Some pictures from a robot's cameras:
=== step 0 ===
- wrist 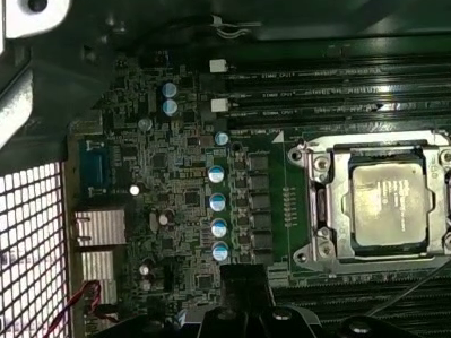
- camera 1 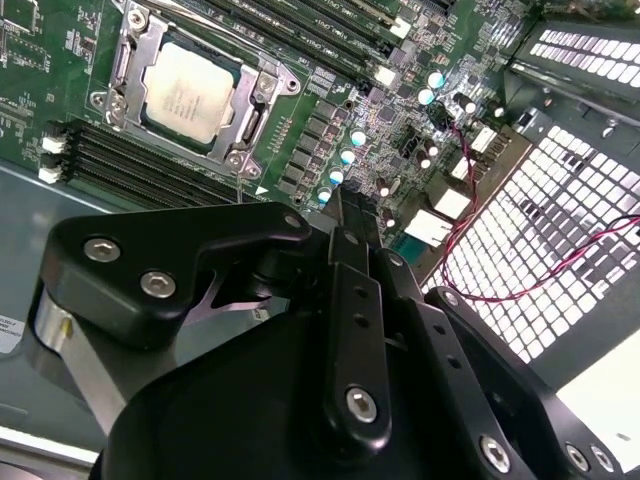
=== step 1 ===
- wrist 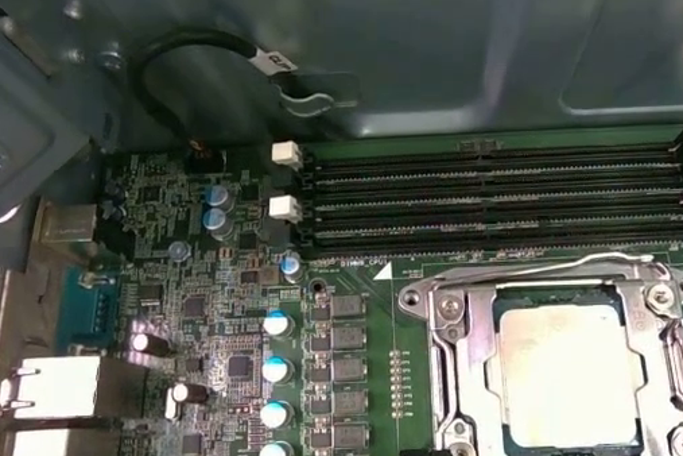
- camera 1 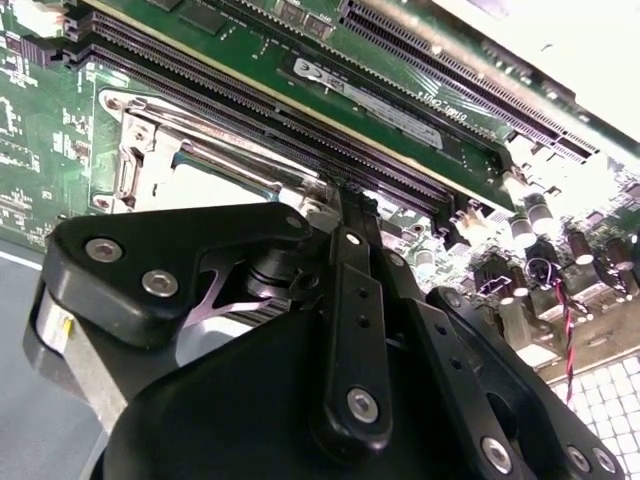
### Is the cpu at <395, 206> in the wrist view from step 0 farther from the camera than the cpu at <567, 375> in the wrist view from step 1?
yes

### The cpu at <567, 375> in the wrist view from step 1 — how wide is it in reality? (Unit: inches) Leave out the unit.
1.8

